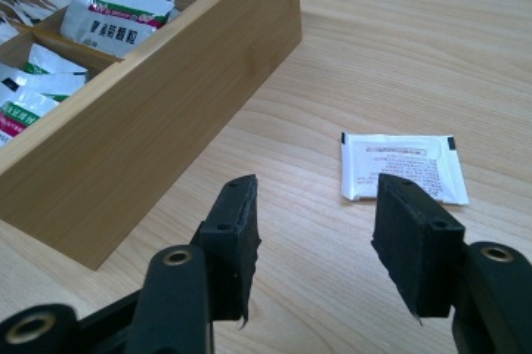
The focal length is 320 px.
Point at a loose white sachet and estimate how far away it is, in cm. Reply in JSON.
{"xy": [402, 167], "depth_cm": 18.4}
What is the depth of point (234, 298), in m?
0.074
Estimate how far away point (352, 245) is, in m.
0.166
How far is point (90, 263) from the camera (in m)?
0.165
